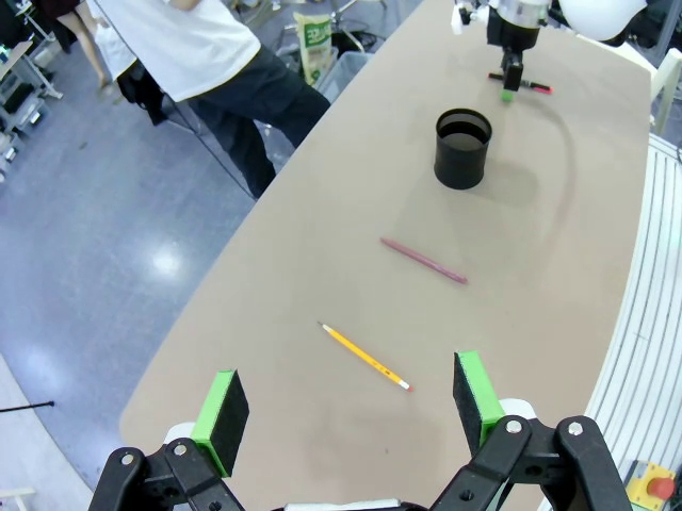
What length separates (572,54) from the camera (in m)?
0.67

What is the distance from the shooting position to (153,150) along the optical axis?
2.16 metres

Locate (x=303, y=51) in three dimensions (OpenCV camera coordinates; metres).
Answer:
(-0.203, -1.065, 1.749)

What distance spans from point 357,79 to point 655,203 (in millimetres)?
705

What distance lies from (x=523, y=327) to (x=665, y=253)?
1.461ft

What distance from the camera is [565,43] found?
0.69 meters

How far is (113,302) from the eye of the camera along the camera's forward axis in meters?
1.78

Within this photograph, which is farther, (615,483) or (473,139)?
(473,139)

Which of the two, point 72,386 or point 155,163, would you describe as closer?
point 72,386

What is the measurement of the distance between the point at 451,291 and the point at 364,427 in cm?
22.2

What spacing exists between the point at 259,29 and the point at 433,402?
2873 mm

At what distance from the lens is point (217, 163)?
78.55 inches

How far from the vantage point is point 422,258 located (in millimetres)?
553

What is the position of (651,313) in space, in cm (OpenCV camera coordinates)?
(58.9, 9.8, 56.8)

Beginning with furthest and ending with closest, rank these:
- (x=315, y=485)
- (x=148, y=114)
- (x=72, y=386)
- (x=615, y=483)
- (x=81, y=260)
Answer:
(x=148, y=114)
(x=81, y=260)
(x=72, y=386)
(x=315, y=485)
(x=615, y=483)

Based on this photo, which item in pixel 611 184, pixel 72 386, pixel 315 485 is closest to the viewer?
pixel 315 485

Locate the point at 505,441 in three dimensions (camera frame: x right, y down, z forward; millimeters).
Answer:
(43, 47, 89)

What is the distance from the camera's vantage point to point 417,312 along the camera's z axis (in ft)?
1.73

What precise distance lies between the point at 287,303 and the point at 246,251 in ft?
0.39

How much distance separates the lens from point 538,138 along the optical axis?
602 millimetres

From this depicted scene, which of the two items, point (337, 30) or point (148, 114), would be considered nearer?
point (337, 30)

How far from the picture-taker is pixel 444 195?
1.940ft

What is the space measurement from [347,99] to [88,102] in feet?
10.34
